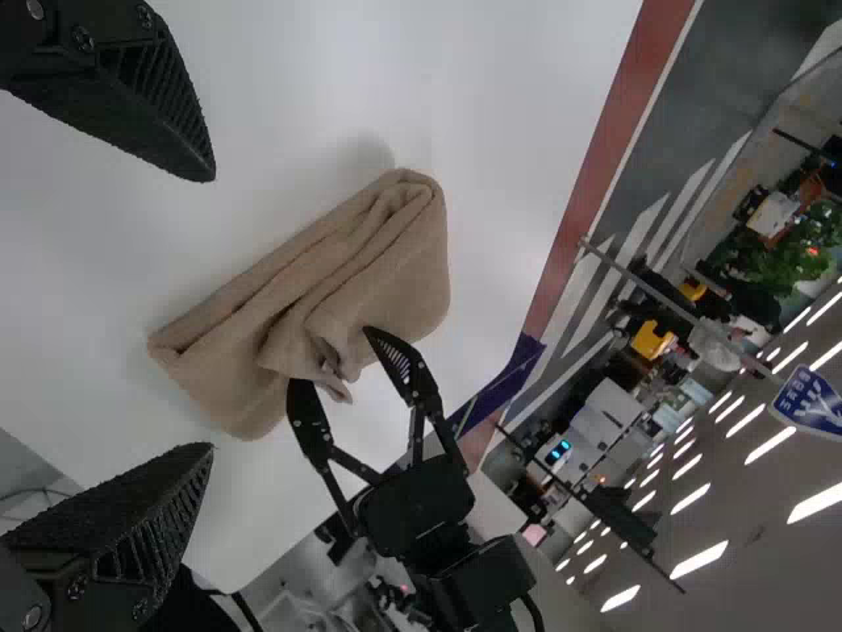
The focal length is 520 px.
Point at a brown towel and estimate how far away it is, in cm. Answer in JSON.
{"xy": [370, 263], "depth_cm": 39.5}
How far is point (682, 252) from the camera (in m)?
6.909
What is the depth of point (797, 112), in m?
6.091
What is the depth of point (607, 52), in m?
0.490
